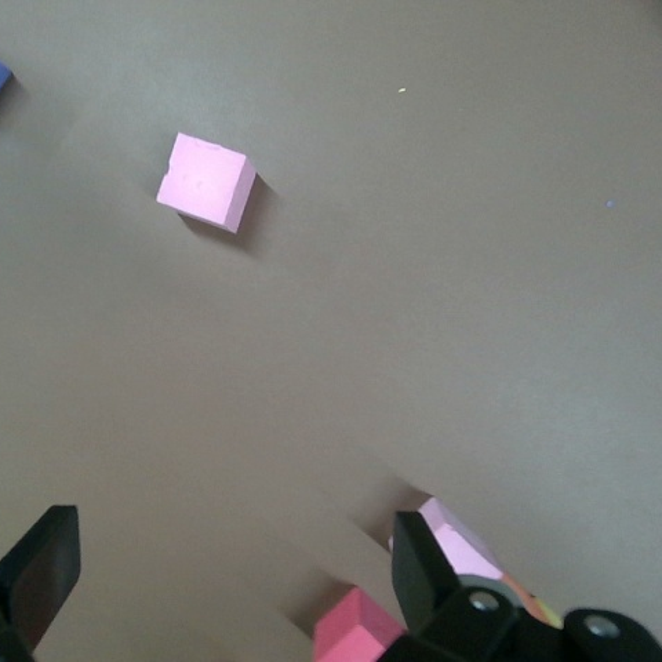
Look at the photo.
Distance from the claw tips to the loose pink block seen at (207, 182) is estimated at thirty-four centimetres.
